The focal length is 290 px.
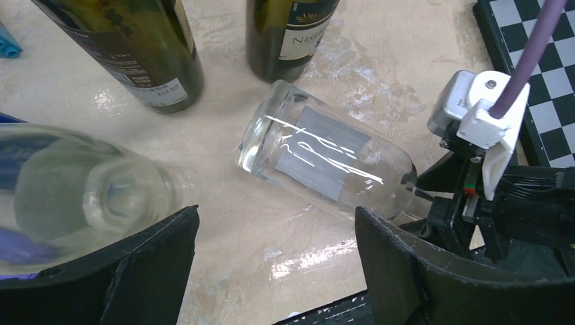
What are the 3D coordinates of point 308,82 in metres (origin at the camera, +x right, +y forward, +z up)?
(0.019, 0.341, 0.096)

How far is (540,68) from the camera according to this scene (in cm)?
36.9

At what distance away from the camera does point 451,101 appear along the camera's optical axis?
0.559 ft

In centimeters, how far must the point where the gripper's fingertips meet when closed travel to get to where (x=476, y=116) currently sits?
12.1

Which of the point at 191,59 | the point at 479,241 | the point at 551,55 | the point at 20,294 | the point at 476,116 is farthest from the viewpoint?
the point at 551,55

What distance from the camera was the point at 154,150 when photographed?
0.306 meters

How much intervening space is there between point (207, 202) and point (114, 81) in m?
0.163

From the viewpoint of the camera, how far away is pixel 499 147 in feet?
0.565

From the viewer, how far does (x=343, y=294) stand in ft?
1.039

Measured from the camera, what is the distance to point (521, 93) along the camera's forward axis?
0.552 feet

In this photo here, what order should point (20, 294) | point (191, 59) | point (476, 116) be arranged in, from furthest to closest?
point (191, 59) → point (476, 116) → point (20, 294)

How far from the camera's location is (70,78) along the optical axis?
30.1cm

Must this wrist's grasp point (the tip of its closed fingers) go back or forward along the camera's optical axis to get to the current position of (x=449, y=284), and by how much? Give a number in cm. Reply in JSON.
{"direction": "back", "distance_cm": 8.4}

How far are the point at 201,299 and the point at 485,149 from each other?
0.283 meters

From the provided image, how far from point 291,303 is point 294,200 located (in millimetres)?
109

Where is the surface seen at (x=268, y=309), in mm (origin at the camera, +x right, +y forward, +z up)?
(-25, 303, -151)

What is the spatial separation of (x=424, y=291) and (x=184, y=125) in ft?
0.956

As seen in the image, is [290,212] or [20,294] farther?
[290,212]

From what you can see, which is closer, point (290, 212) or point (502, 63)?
point (290, 212)

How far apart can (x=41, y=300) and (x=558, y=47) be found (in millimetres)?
541

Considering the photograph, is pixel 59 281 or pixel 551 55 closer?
pixel 59 281

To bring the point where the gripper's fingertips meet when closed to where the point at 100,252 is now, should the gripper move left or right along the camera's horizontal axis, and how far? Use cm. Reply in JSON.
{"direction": "left", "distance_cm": 5.1}

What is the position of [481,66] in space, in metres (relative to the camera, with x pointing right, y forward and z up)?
(0.250, 0.380, 0.130)

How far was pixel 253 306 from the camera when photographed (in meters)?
0.301

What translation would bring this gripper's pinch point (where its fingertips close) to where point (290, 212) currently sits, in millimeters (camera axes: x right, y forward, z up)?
(6, 171, -27)

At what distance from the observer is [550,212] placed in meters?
0.186

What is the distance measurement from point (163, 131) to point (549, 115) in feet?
1.526
